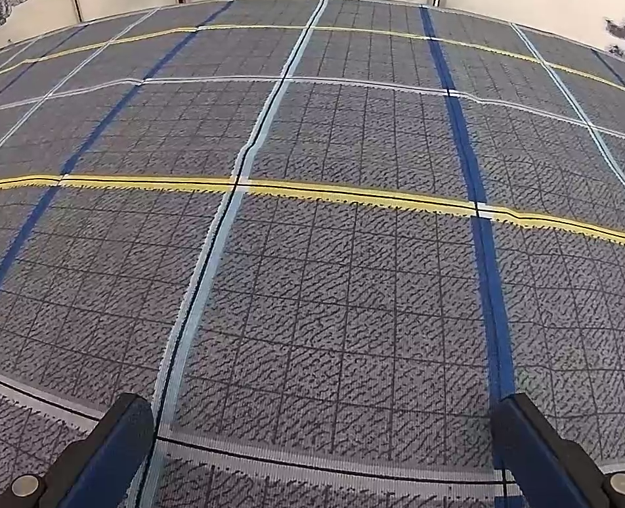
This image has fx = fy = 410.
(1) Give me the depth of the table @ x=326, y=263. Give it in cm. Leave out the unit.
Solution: 14.5
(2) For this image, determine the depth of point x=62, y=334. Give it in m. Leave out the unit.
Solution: 0.127
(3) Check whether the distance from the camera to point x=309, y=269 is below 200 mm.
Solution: Yes
